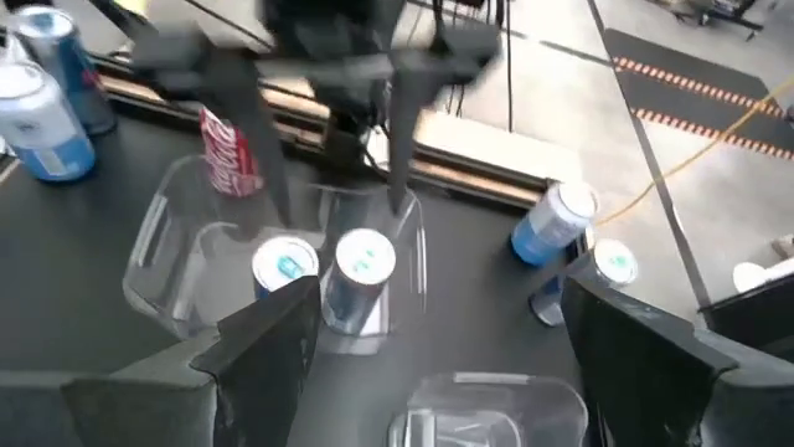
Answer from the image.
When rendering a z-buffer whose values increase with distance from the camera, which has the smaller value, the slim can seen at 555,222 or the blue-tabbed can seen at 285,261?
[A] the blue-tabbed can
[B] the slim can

[A]

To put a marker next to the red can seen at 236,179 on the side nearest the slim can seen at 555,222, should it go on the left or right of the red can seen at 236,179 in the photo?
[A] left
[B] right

[B]

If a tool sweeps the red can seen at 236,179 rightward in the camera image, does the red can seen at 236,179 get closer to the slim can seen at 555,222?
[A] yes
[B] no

[A]

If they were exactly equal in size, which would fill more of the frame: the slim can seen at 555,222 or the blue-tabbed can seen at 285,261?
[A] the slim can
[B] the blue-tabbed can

[B]

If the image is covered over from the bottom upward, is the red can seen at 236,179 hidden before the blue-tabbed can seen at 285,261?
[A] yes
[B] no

[B]

